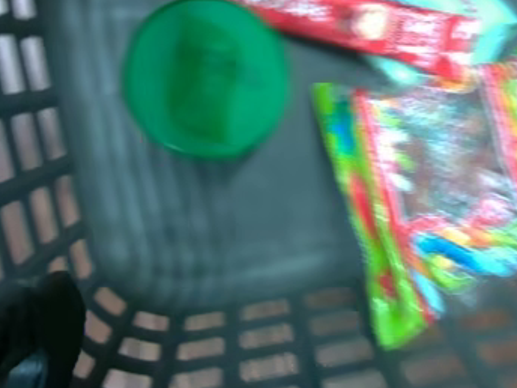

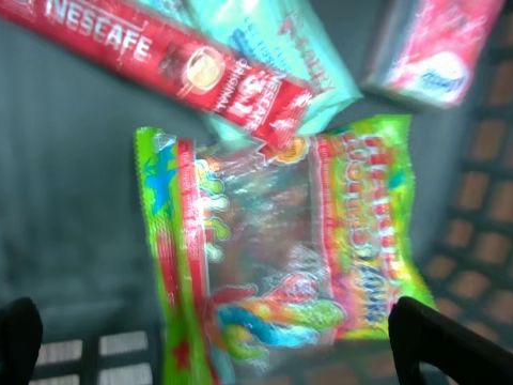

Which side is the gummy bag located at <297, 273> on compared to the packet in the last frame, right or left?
left
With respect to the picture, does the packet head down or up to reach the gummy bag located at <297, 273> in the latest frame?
down
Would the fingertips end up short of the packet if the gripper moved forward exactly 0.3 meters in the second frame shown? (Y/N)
N.
